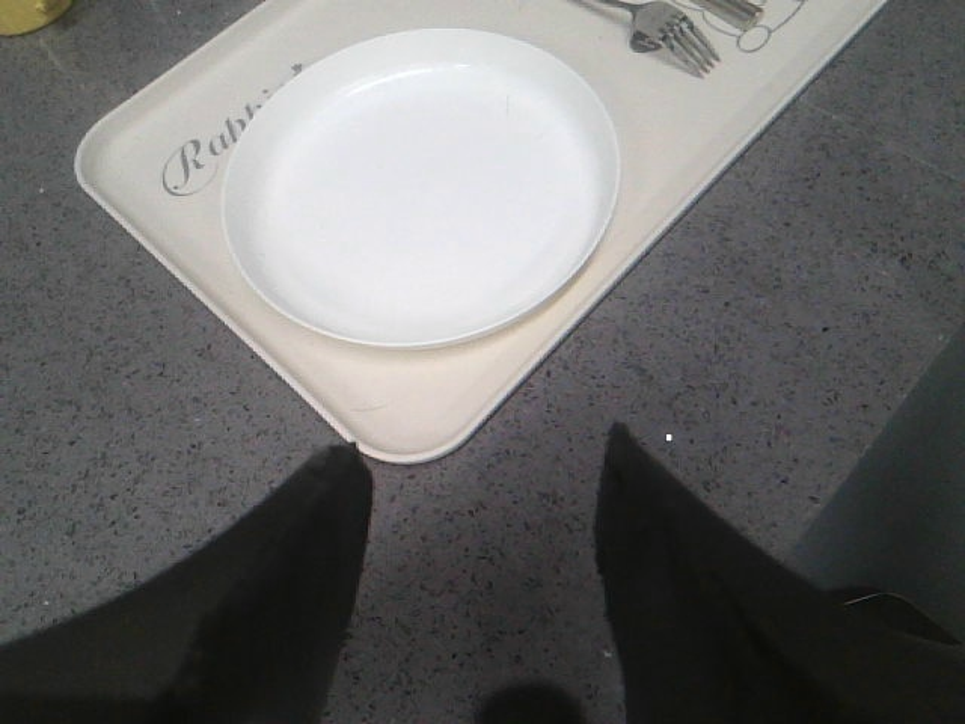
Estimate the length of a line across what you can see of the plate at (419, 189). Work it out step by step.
True span ≈ 18.4 cm
Edge pixels: (223, 188), (617, 188)
Apparent span = 617 - 223 = 394 px
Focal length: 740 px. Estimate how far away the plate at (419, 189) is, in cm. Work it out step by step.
Depth = focal length * true span / apparent span = 740 * 18.4 / 394 = 34.6 cm
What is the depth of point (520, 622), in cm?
26.3
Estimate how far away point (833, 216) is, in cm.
33.1
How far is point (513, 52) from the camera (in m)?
0.38
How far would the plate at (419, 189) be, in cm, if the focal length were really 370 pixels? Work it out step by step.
Depth = focal length * true span / apparent span = 370 * 18.4 / 394 = 17.3 cm
